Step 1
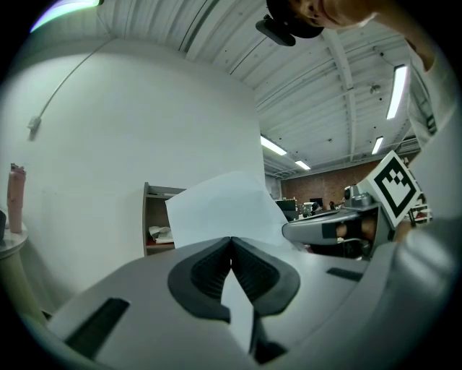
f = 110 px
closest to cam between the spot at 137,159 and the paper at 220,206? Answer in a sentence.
When the spot at 137,159 and the paper at 220,206 are compared by distance to the camera, the closer is the paper at 220,206.

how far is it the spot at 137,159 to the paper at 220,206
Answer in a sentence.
The paper at 220,206 lies at a distance from the spot at 137,159 of about 23.9 in.

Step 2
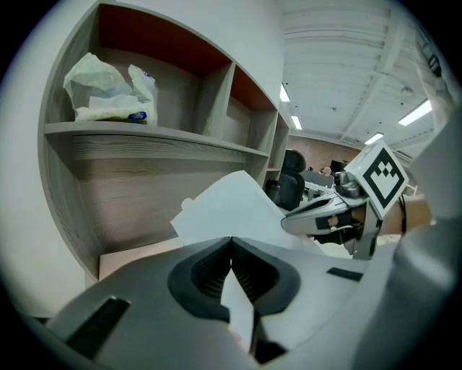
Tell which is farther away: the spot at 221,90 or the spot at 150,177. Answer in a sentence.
Comparing the spot at 221,90 with the spot at 150,177, the object at greater depth is the spot at 150,177.

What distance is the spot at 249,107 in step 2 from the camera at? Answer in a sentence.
The scene depth at the spot at 249,107 in step 2 is 17.4 in.

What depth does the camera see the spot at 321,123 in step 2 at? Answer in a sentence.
The camera sees the spot at 321,123 in step 2 at a depth of 111.1 in.

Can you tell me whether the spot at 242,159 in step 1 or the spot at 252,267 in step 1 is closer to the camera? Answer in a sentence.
Between the spot at 242,159 in step 1 and the spot at 252,267 in step 1, the one more in the foreground is the spot at 252,267 in step 1.

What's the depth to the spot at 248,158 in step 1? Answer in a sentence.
The spot at 248,158 in step 1 has a depth from the camera of 38.9 in.

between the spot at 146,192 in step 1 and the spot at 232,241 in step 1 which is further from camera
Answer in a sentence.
Of the pair the spot at 146,192 in step 1 and the spot at 232,241 in step 1, the one farther out is the spot at 146,192 in step 1.

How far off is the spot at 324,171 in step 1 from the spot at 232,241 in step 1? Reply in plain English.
Straight-line distance, the spot at 232,241 in step 1 to the spot at 324,171 in step 1: 213.1 in.

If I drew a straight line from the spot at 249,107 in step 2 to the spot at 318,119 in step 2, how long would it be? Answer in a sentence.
A straight line from the spot at 249,107 in step 2 to the spot at 318,119 in step 2 would be 156.6 in long.

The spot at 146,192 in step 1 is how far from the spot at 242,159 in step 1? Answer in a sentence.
The spot at 242,159 in step 1 and the spot at 146,192 in step 1 are 29.8 in apart.

